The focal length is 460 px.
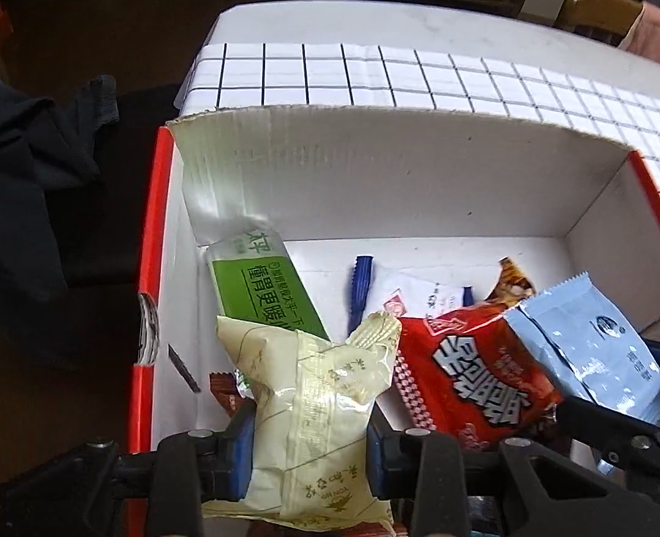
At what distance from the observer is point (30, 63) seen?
4.925 ft

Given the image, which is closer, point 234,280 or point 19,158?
point 234,280

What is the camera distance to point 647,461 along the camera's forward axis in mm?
114

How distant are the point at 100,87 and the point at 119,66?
958 mm

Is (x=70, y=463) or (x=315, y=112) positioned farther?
(x=315, y=112)

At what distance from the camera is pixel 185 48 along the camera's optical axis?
61.15 inches

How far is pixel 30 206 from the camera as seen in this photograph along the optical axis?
56.9cm

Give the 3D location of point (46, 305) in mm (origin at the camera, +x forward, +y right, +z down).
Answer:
(599, -427, 50)

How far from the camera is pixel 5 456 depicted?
0.809 meters

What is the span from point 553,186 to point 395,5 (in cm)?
34.4

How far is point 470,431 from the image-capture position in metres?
0.222

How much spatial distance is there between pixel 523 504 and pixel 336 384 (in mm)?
75

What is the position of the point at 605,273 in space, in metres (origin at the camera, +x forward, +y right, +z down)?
(0.274, 0.188, 0.000)

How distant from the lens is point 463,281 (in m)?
0.298

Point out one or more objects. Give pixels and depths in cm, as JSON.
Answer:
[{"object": "green bar pack", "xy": [264, 281], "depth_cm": 24.2}, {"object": "white box", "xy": [375, 170], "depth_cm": 25.3}, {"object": "cream snack packet", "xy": [307, 415], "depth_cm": 12.6}, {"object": "blue-ended white wrapper", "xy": [375, 287], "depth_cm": 27.0}, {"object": "red snack bag", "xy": [472, 379], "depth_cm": 22.7}]

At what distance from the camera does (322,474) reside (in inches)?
4.89

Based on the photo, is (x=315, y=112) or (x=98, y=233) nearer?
(x=315, y=112)

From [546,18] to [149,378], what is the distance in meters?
2.400
